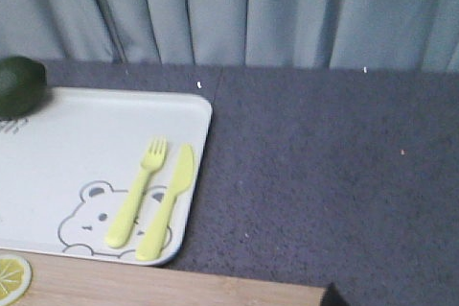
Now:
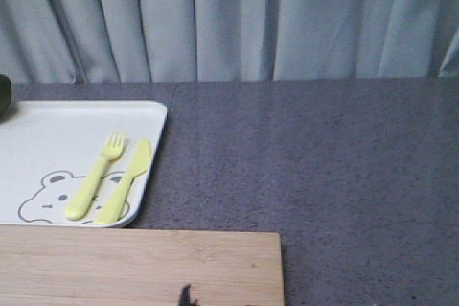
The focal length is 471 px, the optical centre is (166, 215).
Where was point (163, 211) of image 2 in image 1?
[207, 241]
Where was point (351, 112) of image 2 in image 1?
[415, 118]
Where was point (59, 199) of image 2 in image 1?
[99, 218]
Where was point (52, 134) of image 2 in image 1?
[89, 132]
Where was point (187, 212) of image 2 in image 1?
[233, 245]
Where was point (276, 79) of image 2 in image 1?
[333, 66]
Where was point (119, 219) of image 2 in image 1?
[161, 251]
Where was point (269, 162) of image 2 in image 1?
[322, 183]
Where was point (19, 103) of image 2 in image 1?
[55, 90]
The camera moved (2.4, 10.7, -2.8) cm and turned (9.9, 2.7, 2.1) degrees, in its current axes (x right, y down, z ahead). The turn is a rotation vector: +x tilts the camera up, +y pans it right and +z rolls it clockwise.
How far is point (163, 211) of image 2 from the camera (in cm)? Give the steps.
Match in image 1: (207, 241)
Lens distortion: small
Corrected for the turn = (207, 241) rotated by (-9.9, -2.7, -2.1) degrees = (188, 323)
Disparity in y = 323 - 211 = 112 px
Pixels from centre = 323 - 215 = 108 px
Depth = (focal length × move down - pixels from centre × move ahead) / disparity = (471 × 10.7 - 108 × (-2.8)) / 112 = (5039.7 - (-302.4)) / 112 = 5342.1 / 112 = 47.7 cm
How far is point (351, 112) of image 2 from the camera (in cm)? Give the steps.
Match in image 1: (415, 118)
Lens distortion: small
Corrected for the turn = (415, 118) rotated by (-9.9, -2.7, -2.1) degrees = (380, 194)
Disparity in y = 194 - 112 = 82 px
Pixels from centre = 194 - 215 = -21 px
Depth = (focal length × move down - pixels from centre × move ahead) / disparity = (471 × 10.7 - (-21) × (-2.8)) / 82 = (5039.7 - 58.8) / 82 = 4980.9 / 82 = 60.7 cm
